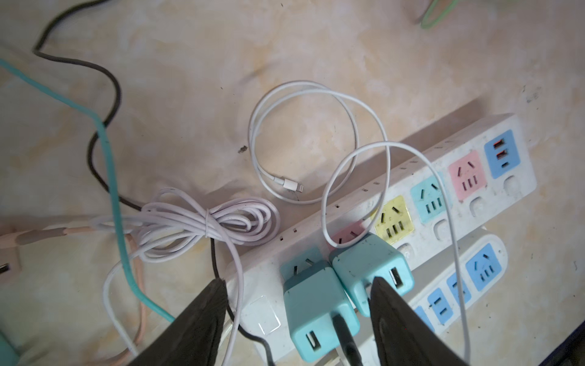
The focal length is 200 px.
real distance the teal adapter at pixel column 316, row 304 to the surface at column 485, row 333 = 0.264 m.
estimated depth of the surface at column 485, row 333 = 0.244 m.
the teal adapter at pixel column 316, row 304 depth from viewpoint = 0.127 m.
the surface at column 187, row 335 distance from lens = 0.064 m.
